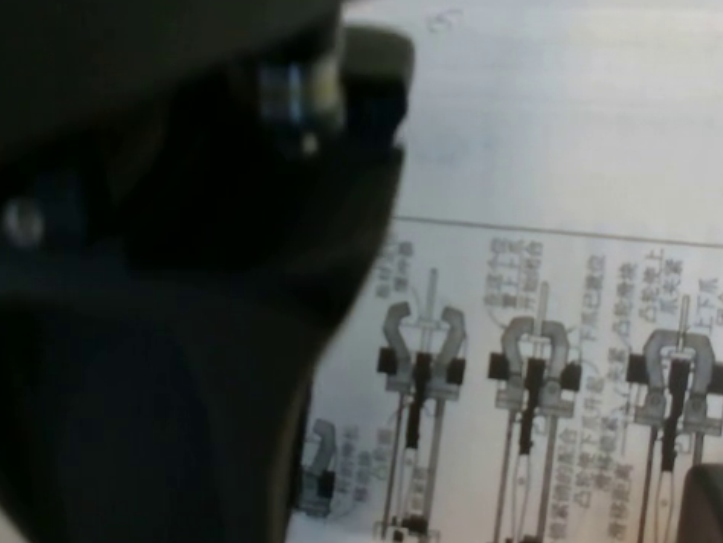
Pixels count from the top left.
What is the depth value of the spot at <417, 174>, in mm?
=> 150
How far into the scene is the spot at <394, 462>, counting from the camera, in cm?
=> 14.3
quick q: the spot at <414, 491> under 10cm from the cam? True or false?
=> false
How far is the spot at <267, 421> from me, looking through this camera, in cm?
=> 10.2
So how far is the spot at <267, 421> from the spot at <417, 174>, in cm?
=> 6.1
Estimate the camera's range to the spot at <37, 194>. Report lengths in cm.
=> 8.7
